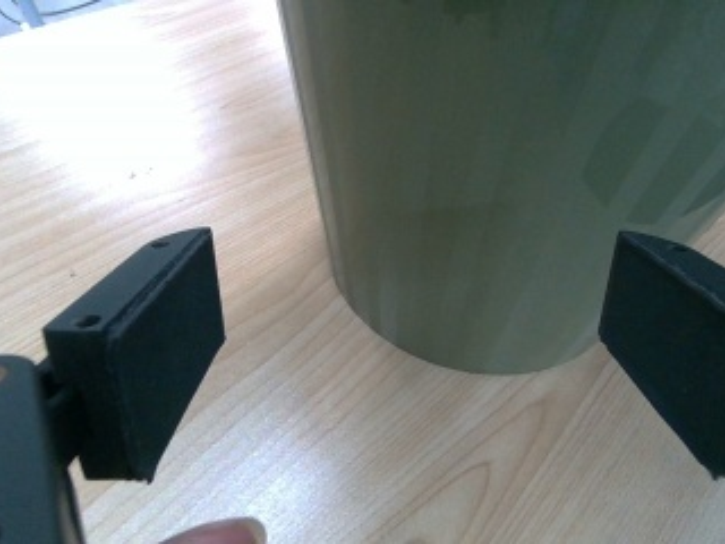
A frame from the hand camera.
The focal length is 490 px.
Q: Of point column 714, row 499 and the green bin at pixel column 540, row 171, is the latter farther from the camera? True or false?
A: false
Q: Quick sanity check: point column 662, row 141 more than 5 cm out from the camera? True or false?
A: true
